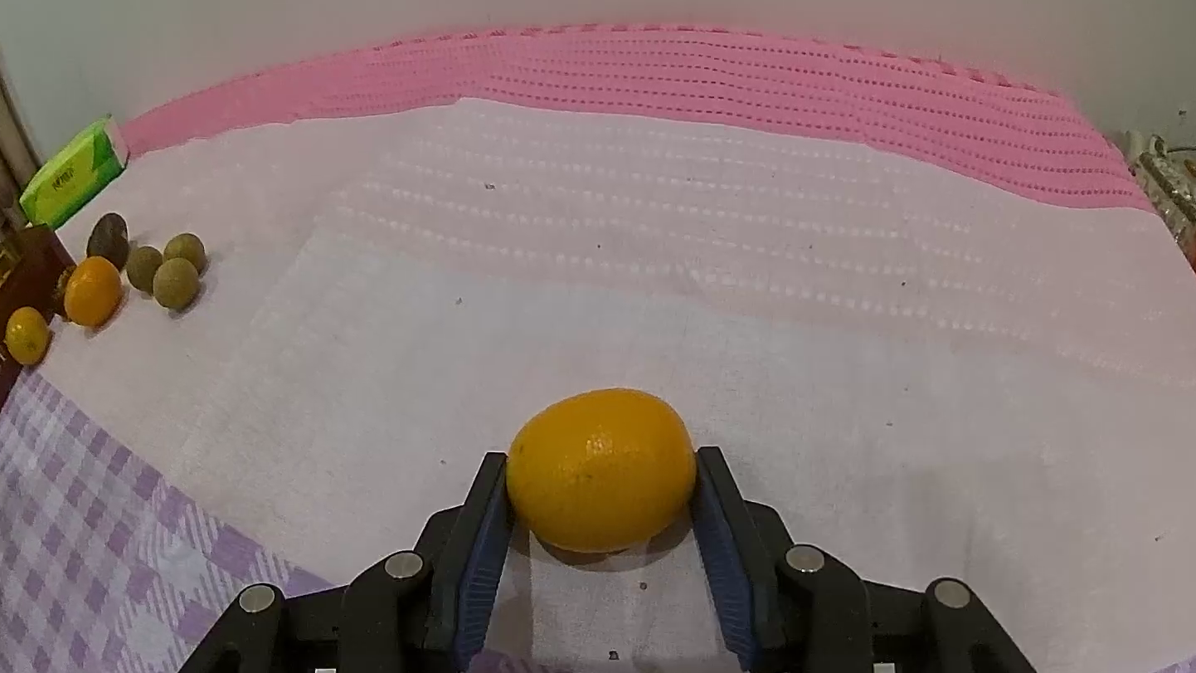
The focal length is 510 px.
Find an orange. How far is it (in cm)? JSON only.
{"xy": [603, 470], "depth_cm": 9.8}
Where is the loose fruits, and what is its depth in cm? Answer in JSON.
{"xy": [166, 270], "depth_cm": 16.7}
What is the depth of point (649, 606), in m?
0.10
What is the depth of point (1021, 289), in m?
0.16
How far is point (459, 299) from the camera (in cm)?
16.9
